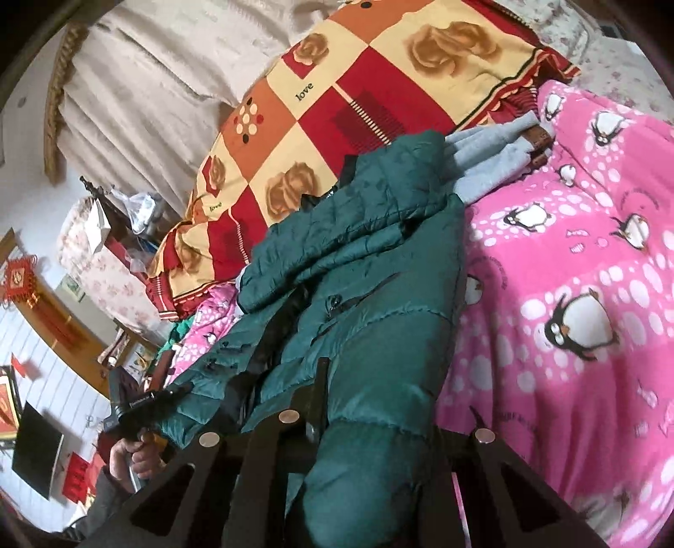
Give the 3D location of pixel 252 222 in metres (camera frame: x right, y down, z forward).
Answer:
(-0.266, -0.235, 0.741)

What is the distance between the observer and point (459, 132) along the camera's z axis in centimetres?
34.7

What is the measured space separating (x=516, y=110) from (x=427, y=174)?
23.2 centimetres

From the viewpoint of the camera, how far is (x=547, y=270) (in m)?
0.151

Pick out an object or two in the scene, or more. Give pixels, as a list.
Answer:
- pale curtain (139,93)

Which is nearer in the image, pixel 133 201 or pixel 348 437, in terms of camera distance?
pixel 348 437

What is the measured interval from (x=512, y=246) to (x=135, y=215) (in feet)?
5.379

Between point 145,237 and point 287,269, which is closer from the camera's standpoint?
point 287,269

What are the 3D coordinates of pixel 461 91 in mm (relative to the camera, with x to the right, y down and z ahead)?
(216, -368, 312)

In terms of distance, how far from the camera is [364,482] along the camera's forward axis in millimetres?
54

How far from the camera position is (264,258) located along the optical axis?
0.417 meters

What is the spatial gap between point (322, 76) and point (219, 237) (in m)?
0.610

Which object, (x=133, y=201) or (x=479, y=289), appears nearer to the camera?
(x=479, y=289)

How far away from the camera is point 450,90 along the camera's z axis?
1.062 feet

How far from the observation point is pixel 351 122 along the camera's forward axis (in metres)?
0.463

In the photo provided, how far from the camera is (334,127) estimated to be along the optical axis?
1.603ft

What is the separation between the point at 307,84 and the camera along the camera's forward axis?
47.0cm

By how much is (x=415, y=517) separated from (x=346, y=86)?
64.8 cm
